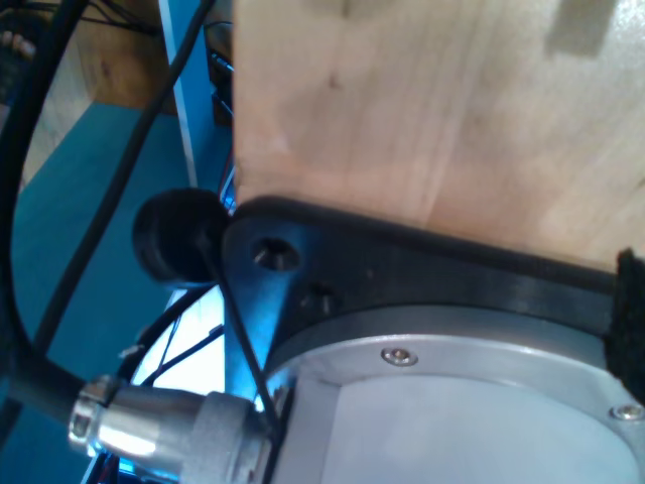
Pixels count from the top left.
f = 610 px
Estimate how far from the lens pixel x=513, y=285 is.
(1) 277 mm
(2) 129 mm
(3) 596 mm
(2) 129 mm

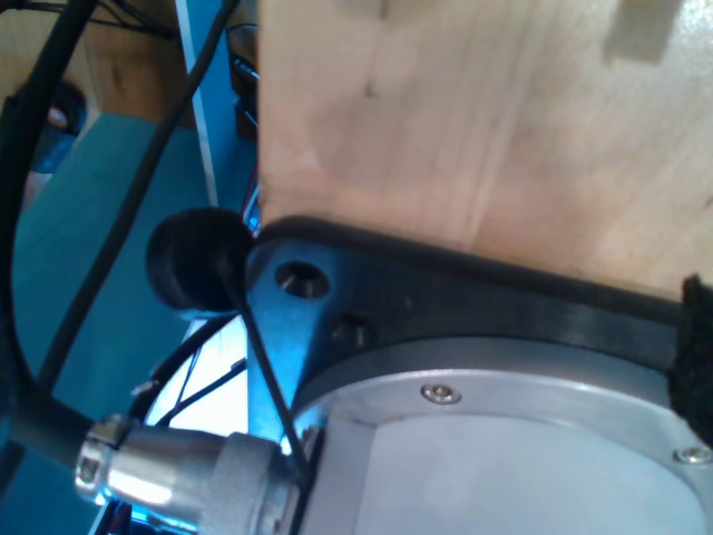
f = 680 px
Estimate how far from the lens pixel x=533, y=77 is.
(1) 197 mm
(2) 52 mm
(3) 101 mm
(3) 101 mm

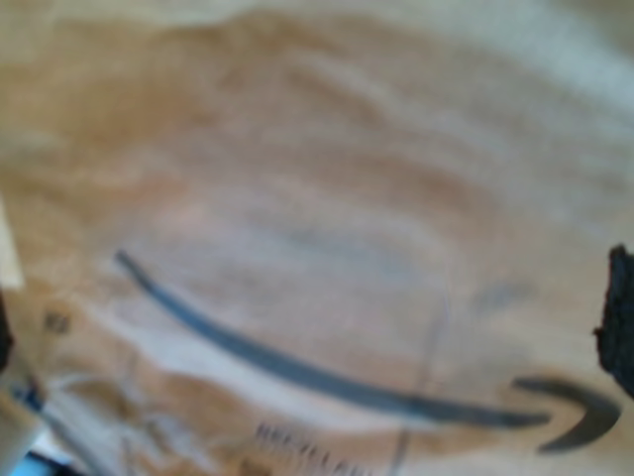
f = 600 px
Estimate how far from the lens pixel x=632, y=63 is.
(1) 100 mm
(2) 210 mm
(2) 210 mm

